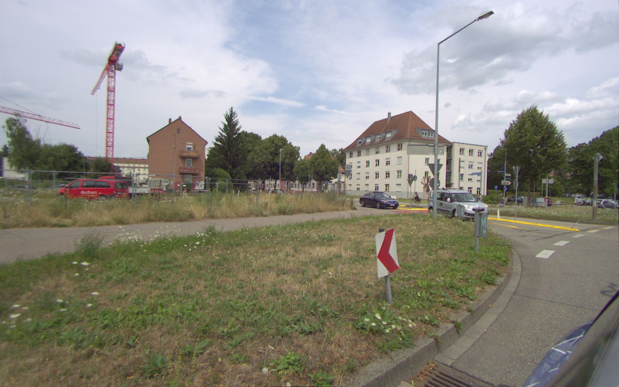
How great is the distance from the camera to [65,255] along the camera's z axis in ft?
21.3

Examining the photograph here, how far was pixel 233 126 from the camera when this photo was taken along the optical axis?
71330 millimetres

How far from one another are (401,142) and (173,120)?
43834 mm

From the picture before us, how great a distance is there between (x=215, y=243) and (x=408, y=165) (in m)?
59.7

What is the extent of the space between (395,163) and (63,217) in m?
61.6

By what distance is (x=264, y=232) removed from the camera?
9879mm

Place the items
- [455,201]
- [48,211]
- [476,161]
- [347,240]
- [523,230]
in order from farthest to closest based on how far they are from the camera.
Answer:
1. [476,161]
2. [455,201]
3. [523,230]
4. [48,211]
5. [347,240]

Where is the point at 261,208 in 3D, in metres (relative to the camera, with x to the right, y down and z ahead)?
(-2.37, 0.99, 17.37)

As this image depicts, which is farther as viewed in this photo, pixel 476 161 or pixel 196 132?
pixel 476 161

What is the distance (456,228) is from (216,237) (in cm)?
846

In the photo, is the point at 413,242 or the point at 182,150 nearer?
the point at 413,242

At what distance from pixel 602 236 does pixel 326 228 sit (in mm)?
9876

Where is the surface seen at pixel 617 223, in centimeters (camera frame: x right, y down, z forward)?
(1689, 172, 1730)

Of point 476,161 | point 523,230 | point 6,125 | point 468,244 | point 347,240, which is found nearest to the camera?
point 468,244

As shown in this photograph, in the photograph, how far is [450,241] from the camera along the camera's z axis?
8752mm

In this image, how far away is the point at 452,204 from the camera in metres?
19.2

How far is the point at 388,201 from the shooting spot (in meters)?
28.9

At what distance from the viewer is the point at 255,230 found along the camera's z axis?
10.8 m

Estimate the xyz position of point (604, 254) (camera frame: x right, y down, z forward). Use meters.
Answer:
(7.43, 1.54, 7.95)

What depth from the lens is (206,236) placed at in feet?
28.8

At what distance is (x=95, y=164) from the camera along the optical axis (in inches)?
2717

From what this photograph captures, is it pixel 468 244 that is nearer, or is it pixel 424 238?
pixel 468 244

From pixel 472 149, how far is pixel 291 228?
234 feet
